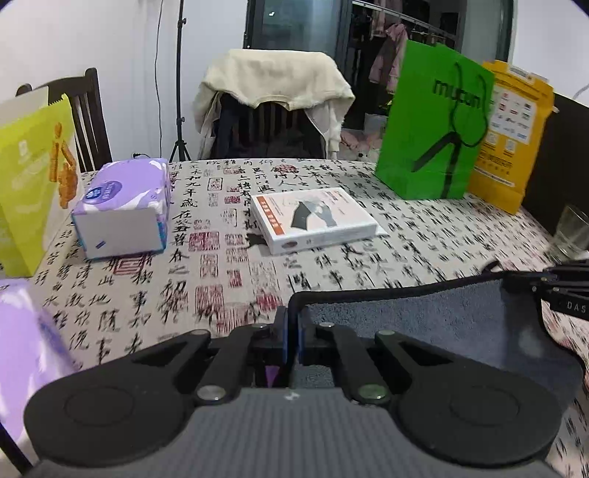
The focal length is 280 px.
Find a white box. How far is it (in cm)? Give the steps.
Position in the image: (313, 217)
Opposite edges: (257, 225), (369, 214)
Apparent size = sqrt((369 - 257)^2 + (225 - 214)^2) = 113 px
Physical size ≈ 13.7 cm
Distance = focal length * physical size / apparent size = 280 * 13.7 / 113 = 33.9 cm
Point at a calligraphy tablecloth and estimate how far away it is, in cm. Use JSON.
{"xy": [206, 258], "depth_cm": 27.3}
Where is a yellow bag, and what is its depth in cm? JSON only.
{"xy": [512, 136], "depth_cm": 38.6}
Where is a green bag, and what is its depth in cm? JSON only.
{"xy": [434, 121], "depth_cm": 36.3}
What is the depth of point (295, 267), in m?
0.276
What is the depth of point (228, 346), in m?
0.080
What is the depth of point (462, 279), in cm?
27.2
